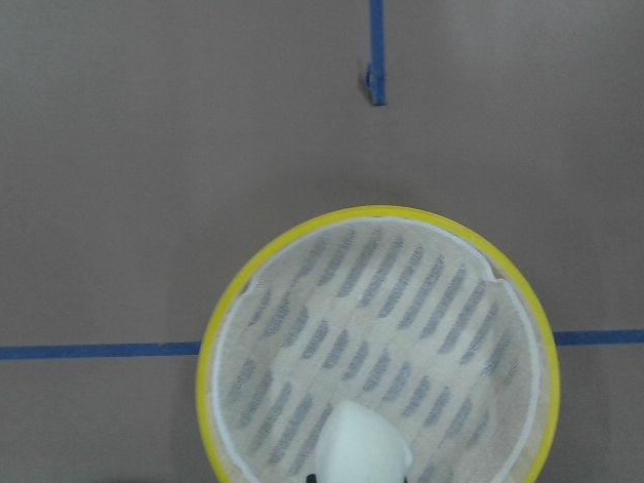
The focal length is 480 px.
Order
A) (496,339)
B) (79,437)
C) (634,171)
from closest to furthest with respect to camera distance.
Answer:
(496,339), (634,171), (79,437)

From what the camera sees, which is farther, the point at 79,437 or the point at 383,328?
the point at 79,437

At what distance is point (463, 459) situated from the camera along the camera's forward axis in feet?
1.037

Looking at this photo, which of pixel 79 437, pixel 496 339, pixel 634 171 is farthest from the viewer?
pixel 79 437

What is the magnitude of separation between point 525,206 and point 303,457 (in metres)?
0.236

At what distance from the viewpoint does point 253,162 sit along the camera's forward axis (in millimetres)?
356

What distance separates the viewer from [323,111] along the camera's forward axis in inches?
13.92

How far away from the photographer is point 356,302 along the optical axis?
0.325 meters

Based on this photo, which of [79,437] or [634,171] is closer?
[634,171]

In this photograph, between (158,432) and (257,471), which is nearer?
(257,471)

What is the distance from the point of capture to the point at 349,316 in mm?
325

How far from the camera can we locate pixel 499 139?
1.131 ft

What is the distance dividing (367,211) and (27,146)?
0.274 m

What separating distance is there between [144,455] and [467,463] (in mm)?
235

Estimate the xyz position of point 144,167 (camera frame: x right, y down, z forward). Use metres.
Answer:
(-0.135, -0.056, 0.362)

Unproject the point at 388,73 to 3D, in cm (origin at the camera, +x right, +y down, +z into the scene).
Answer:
(4.9, -12.4, 35.1)

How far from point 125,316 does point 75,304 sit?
0.134 ft

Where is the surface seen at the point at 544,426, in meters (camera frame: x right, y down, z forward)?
(0.138, 0.115, 0.294)

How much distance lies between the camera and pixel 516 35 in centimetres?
34.5

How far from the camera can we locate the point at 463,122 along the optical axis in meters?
0.347

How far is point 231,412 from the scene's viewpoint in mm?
324

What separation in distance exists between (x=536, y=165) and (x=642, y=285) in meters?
0.113

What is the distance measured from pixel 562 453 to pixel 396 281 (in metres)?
0.175
